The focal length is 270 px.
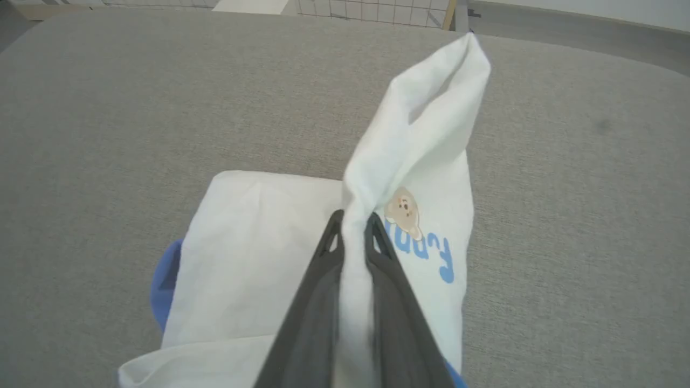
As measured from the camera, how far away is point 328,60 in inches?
11.52

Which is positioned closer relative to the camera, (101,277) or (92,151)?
(101,277)

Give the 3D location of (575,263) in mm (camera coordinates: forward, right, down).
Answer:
(191, 171, 51)

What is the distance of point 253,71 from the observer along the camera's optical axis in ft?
0.938

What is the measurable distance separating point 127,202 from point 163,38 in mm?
241

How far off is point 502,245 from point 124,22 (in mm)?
555

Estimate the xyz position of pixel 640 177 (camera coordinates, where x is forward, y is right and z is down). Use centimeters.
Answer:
(22.6, 26.6, -1.5)

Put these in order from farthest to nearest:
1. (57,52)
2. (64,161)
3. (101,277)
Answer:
(57,52), (64,161), (101,277)

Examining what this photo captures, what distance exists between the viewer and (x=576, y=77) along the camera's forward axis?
285 millimetres

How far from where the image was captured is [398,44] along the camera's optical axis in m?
0.309

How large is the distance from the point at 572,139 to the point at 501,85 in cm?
8.5

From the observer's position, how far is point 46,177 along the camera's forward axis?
0.246 meters

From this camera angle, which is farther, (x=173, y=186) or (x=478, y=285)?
(x=173, y=186)

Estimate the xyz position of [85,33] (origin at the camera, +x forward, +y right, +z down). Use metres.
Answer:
(0.362, -0.377, -0.234)

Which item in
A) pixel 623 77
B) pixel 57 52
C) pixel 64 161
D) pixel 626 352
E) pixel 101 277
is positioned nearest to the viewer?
pixel 626 352

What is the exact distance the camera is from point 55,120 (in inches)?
10.94

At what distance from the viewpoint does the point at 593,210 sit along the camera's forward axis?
209mm

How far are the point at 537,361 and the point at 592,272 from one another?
3.19 inches

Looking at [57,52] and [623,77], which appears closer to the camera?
[623,77]

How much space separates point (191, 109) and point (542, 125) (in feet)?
1.126

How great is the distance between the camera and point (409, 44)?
0.309 meters

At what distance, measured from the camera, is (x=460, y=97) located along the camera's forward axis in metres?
0.116

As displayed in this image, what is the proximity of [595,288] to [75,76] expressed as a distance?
574 millimetres
